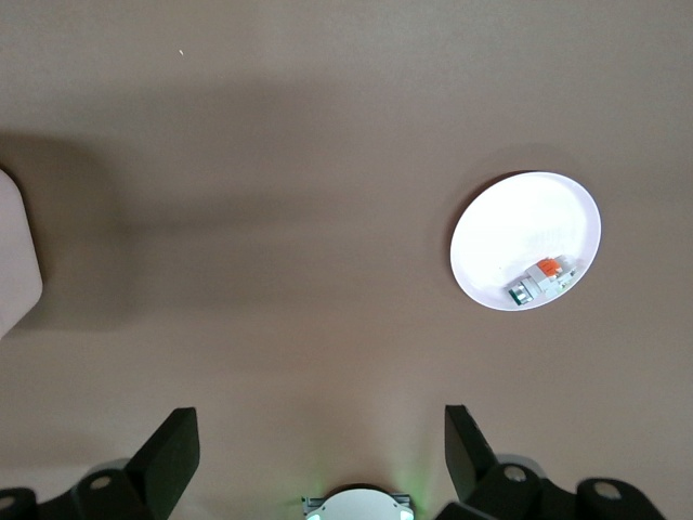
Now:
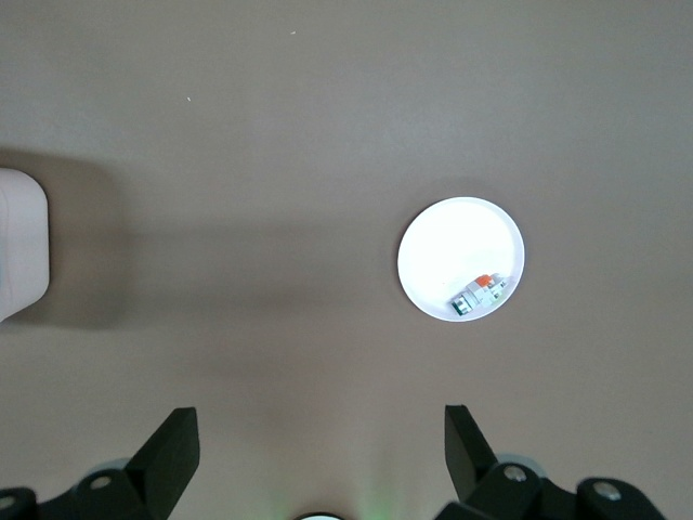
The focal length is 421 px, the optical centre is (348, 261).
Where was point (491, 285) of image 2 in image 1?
[558, 274]
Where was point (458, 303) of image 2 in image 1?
[517, 292]
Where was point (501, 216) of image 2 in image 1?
[577, 191]
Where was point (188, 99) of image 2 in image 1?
[180, 51]
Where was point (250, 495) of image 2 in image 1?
[287, 474]
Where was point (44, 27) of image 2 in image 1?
out of view
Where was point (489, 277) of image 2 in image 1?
[555, 263]
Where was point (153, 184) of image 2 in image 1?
[147, 166]
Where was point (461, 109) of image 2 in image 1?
[541, 55]
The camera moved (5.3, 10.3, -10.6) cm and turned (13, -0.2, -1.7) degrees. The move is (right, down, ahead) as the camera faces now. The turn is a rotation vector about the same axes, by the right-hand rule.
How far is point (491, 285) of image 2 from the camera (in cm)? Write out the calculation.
Match in image 1: (558, 274)
Lens distortion: small
Corrected for the turn = (558, 274) rotated by (-13, 0.2, 1.7) degrees = (565, 379)
Shift in y = 379 − 285 = 94 px
Pixels from centre = 379 − 261 = 118 px
Depth = (focal length × move down − pixels from centre × move ahead) ÷ shift = (421 × 10.3 − 118 × (-10.6)) ÷ 94 = (4336.3 − (-1250.8)) ÷ 94 = 5587.1 ÷ 94 = 59.4 cm
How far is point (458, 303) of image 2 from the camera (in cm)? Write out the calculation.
Match in image 1: (517, 292)
Lens distortion: small
Corrected for the turn = (517, 292) rotated by (-13, 0.2, 1.7) degrees = (524, 397)
Shift in y = 397 − 303 = 94 px
Pixels from centre = 397 − 261 = 136 px
Depth = (focal length × move down − pixels from centre × move ahead) ÷ shift = (421 × 10.3 − 136 × (-10.6)) ÷ 94 = (4336.3 − (-1441.6)) ÷ 94 = 5777.9 ÷ 94 = 61.5 cm
